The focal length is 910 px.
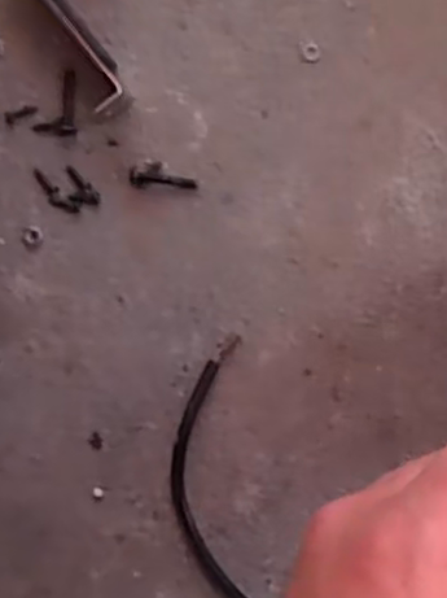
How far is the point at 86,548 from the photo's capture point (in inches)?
14.90

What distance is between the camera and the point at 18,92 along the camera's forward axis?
0.36 meters

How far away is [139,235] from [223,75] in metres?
0.07

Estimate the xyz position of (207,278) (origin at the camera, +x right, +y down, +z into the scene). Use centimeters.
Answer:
(-0.6, -0.8, 36.4)

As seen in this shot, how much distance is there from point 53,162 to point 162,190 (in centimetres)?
4.4

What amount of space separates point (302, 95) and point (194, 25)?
0.05m

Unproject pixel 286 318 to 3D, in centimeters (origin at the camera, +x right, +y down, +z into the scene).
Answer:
(2.6, 0.8, 36.4)

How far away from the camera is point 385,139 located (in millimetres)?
352

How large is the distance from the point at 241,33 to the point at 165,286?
10.4 cm

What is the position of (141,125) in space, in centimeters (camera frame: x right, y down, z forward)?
(-3.2, -6.8, 35.8)

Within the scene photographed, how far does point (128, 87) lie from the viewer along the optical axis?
35.6 cm

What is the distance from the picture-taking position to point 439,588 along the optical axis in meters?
0.23

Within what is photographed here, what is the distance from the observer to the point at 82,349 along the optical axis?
37.2cm

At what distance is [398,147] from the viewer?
0.35m

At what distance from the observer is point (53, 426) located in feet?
1.23

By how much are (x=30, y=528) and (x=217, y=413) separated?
8.8 centimetres

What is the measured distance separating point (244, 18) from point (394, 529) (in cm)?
20.9

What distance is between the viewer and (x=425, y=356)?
1.181 feet
